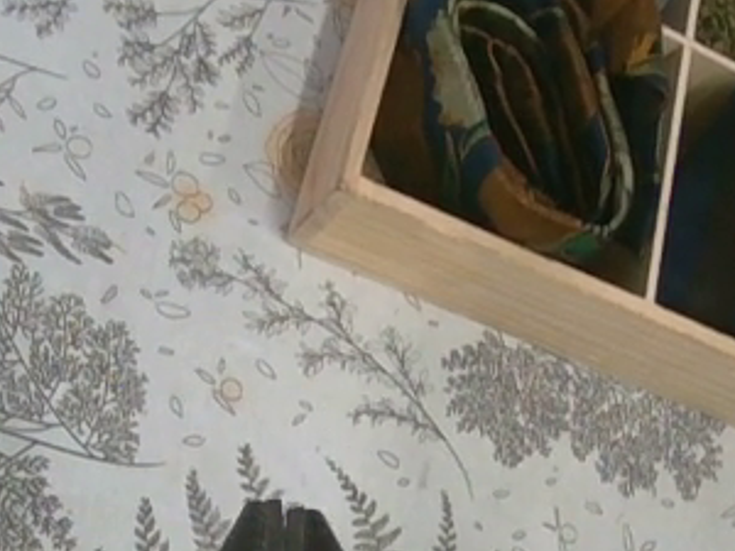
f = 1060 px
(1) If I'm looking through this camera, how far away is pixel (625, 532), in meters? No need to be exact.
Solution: The distance between the lens and pixel (625, 532) is 0.38 m.
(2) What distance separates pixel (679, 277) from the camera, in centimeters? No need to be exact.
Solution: The camera is separated from pixel (679, 277) by 40 cm.
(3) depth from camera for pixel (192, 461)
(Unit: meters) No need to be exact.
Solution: In camera coordinates, pixel (192, 461) has a depth of 0.33 m.
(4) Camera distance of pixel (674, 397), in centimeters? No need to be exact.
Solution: The z-distance from the camera to pixel (674, 397) is 40 cm.
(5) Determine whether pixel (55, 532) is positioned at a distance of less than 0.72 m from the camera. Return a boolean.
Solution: true
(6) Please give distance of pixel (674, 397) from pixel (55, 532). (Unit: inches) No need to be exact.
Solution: A string stretched from pixel (674, 397) to pixel (55, 532) would measure 9 in.
